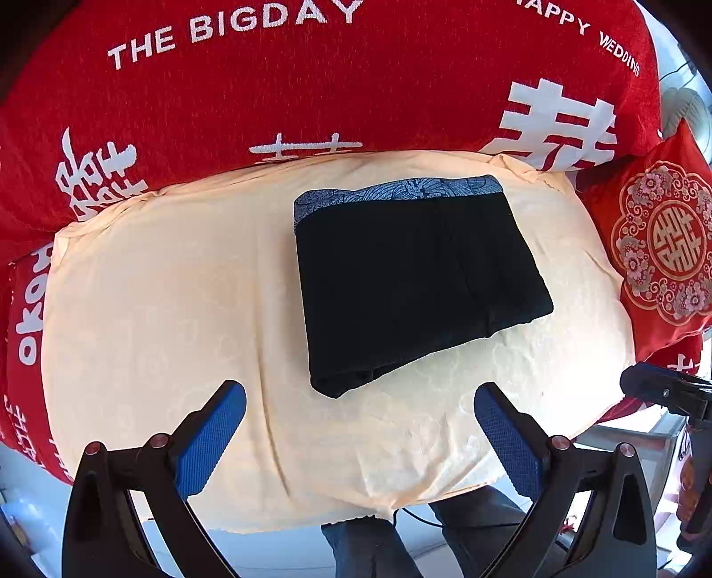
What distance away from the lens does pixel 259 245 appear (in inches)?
13.24

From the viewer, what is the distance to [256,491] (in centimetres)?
26.0

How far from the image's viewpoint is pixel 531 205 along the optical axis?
389mm

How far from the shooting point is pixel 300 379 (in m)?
0.293

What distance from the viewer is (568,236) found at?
1.252ft

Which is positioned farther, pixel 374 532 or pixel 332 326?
pixel 374 532

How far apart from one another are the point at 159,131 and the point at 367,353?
14.59 inches

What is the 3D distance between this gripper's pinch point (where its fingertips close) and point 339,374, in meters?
0.113

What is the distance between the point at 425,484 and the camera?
0.277 meters

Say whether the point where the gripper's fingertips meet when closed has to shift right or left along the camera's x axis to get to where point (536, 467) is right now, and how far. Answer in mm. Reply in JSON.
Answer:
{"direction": "right", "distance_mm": 53}

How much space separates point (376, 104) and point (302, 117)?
0.303 ft

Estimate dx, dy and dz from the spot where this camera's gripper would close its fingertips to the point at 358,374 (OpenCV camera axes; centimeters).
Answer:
(0.1, 3.1, 11.7)

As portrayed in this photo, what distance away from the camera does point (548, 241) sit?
37.0 centimetres

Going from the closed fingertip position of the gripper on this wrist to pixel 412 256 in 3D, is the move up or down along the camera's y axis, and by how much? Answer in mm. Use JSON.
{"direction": "up", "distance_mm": 81}

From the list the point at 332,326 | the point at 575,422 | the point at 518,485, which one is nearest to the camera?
the point at 518,485

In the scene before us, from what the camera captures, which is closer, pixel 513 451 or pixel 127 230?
pixel 513 451

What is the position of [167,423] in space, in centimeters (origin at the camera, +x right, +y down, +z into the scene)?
(-23.6, 15.0, 25.5)

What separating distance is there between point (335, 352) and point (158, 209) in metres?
0.355

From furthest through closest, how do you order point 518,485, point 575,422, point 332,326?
point 575,422, point 332,326, point 518,485

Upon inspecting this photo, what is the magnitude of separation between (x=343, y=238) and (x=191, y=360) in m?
0.232

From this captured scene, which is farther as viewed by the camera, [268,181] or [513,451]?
[268,181]

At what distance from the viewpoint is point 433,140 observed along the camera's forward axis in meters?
0.342

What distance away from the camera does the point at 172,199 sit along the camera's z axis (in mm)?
328

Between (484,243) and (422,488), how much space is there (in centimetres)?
30.1

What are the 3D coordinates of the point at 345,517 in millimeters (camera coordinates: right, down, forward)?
(-15, 269, 267)

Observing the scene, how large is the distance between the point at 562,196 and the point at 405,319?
18.45 inches

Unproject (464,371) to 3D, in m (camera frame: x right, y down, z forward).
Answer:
(0.127, 0.081, 0.302)
